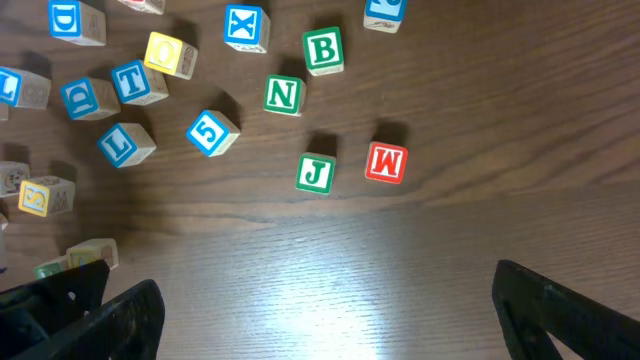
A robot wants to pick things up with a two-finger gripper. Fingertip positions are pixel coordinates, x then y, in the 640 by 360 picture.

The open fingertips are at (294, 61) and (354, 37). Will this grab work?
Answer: Yes

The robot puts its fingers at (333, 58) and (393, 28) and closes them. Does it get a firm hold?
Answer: No

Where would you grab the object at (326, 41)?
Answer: [[296, 61], [354, 49]]

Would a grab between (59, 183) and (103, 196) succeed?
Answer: No

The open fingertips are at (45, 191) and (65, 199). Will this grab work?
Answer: No

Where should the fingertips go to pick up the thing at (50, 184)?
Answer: [[28, 214], [81, 172]]

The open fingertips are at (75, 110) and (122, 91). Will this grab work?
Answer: Yes

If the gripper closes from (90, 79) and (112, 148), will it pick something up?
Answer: No

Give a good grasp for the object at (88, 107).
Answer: [[91, 75], [109, 125]]

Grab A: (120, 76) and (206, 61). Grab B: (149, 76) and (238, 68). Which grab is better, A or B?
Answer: A

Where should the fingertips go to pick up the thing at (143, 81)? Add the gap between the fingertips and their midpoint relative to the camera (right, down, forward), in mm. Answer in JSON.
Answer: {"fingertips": [[135, 109], [191, 35]], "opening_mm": 88, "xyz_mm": [-143, -98, 300]}

